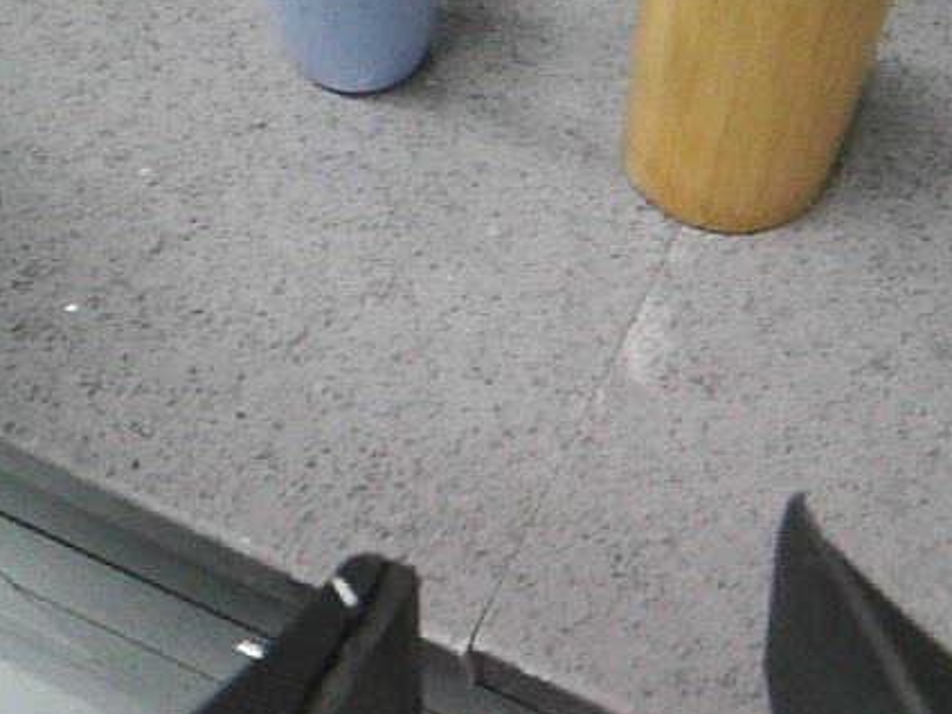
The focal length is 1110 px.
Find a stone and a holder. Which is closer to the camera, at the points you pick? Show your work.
Stone: pixel (595, 406), depth: about 36.9 cm
Holder: pixel (773, 12), depth: about 32.1 cm
Comparison: 32.1 < 36.9
Answer: holder
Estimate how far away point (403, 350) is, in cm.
37.9
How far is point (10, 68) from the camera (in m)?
0.45
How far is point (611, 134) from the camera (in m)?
0.43
